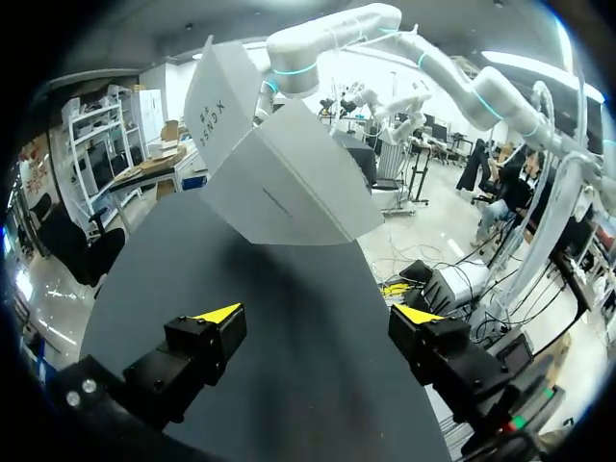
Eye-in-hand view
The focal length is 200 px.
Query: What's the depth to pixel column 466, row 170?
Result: 2.271 m.
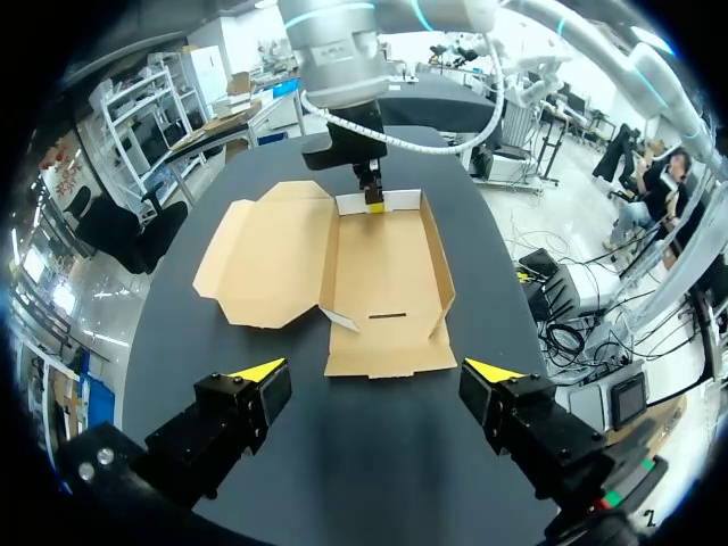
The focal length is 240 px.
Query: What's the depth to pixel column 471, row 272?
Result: 0.321 m.
